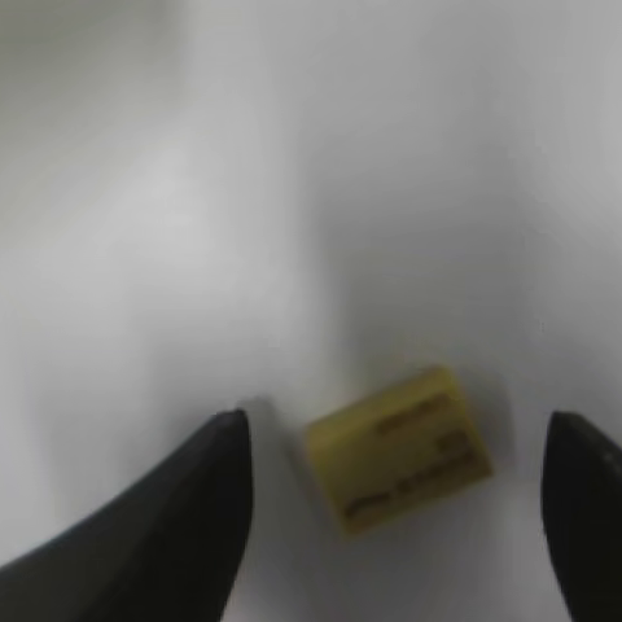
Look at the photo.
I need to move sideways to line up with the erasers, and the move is 0.1 cm to the right.
